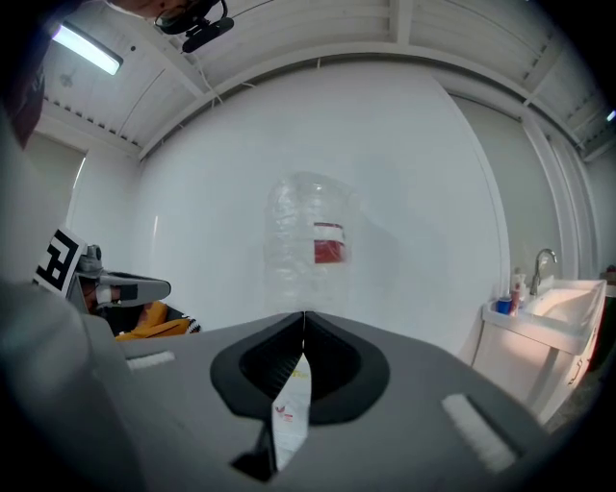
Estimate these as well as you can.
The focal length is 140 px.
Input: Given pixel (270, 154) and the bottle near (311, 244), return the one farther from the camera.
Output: pixel (270, 154)
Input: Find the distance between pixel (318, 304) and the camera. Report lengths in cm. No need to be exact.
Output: 34
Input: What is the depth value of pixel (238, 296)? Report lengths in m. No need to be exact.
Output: 0.73
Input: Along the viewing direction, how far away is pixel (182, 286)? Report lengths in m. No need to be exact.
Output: 0.88
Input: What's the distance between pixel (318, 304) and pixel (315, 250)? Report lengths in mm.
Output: 135
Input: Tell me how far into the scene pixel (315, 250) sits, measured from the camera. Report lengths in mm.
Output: 353
